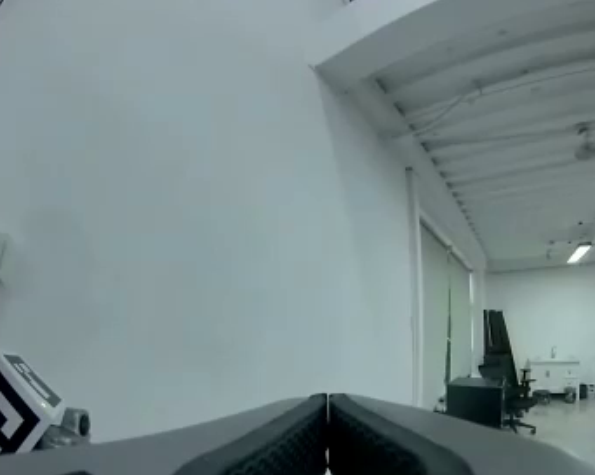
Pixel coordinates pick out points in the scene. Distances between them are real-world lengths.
distance pixel [240, 340] to pixel [510, 418]: 3.96 m.
closer one (pixel [343, 194], pixel [232, 296]): Pixel [232, 296].
distance from camera to pixel [131, 96]: 0.60 m.
measured depth of pixel [456, 103]: 1.42 m.
pixel [510, 418] compared to pixel [240, 340], nearer: Pixel [240, 340].
estimated depth of pixel [427, 343]: 2.23 m.
3D dist pixel [427, 343] to pixel [456, 103]: 2.08 m.
